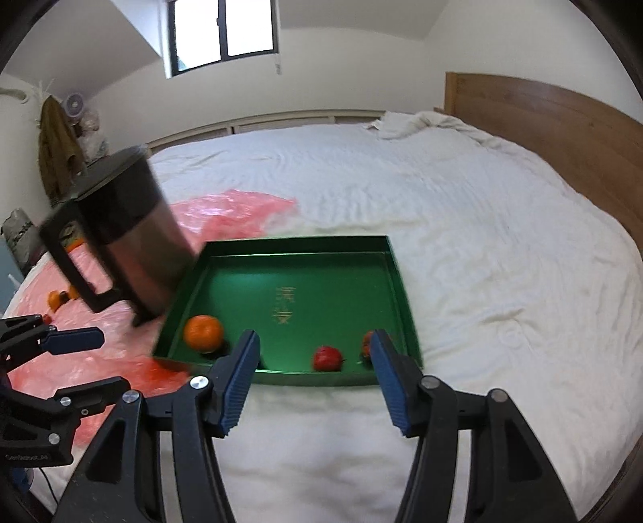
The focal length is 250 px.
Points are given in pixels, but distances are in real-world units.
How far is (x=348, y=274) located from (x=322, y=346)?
0.440 ft

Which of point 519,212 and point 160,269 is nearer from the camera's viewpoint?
point 160,269

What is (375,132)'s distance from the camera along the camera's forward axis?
1.081 m

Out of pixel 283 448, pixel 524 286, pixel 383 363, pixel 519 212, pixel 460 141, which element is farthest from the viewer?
pixel 460 141

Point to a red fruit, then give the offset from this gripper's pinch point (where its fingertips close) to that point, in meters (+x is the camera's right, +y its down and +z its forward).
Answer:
(327, 358), offset (0.011, 0.050, 0.101)

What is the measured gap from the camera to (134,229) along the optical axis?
0.237 meters

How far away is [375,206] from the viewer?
0.484 m

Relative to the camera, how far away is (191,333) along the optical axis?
24.6 cm

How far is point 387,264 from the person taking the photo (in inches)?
14.22

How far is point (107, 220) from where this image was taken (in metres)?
0.205

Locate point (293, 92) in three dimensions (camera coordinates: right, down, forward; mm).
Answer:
(-161, -1333, 1518)

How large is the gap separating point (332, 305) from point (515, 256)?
0.337 m

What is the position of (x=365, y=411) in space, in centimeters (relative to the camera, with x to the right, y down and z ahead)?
(4.8, 13.3, 20.3)

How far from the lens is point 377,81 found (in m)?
1.455

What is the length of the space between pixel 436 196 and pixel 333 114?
1559mm

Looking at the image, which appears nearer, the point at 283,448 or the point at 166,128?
the point at 283,448

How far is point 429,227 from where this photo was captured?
414 mm

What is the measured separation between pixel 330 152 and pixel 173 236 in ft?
2.184
